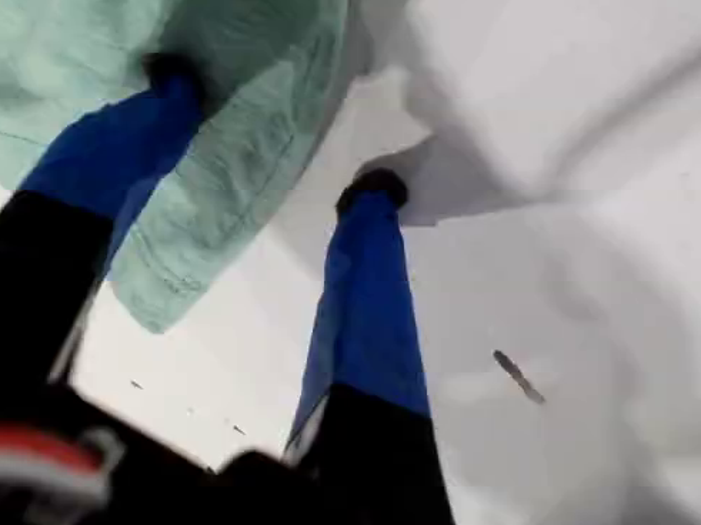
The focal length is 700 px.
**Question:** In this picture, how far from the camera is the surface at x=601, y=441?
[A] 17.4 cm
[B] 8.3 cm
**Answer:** A

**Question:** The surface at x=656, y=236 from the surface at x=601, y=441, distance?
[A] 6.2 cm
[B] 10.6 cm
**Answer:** A

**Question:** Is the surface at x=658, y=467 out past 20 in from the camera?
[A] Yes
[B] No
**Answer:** B

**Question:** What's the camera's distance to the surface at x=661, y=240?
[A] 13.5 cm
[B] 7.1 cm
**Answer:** A

